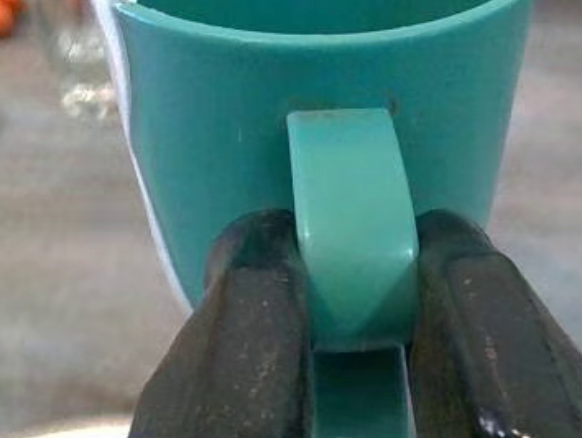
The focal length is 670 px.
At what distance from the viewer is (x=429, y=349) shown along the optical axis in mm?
74

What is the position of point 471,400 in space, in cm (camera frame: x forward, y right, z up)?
(6.0, 1.6, -1.7)

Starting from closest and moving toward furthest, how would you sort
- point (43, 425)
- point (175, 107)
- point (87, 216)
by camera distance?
1. point (175, 107)
2. point (43, 425)
3. point (87, 216)

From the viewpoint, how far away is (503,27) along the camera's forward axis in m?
0.104

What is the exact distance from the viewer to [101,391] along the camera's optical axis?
0.635 feet

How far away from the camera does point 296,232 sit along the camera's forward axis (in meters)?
0.086

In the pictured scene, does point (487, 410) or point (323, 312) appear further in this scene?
point (323, 312)

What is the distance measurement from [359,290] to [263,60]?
36 mm

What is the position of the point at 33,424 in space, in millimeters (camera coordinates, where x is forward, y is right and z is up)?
(187, -69, -55)

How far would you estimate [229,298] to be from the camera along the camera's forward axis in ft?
0.238

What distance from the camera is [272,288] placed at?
74 millimetres

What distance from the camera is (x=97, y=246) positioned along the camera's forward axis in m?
0.249

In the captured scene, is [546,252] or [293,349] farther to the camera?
[546,252]

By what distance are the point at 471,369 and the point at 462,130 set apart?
0.193 ft

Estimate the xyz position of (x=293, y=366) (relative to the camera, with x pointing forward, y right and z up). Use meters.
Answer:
(0.064, 0.000, -0.014)

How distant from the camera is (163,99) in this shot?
0.339 ft

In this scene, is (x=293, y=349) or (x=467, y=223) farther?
(x=467, y=223)

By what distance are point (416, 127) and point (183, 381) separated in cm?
5.8

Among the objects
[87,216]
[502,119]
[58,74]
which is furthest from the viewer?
[58,74]

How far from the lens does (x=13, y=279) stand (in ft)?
0.780

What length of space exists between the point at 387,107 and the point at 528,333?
45 mm

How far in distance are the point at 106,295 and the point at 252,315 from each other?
0.550 ft
